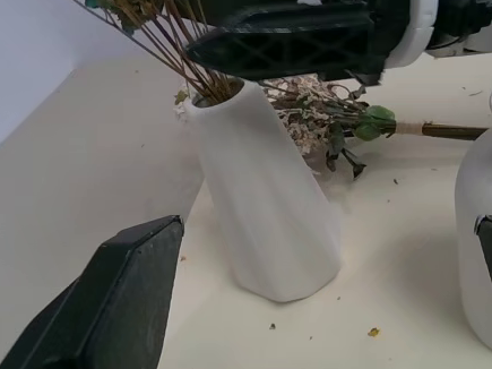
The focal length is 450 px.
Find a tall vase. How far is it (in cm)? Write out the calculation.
Pixel: (279, 223)
Edge pixels: (215, 208), (314, 178)
Span in pixels = sqrt((314 - 215)**2 + (208 - 178)**2) = 103 px
True span ~ 6.2 cm
Distance from the camera = focal length * true span / span in pixels = 450 * 6.2 / 103 = 27.1 cm
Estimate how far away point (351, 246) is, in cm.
31.1
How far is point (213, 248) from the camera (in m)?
0.35
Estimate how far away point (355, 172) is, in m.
0.36
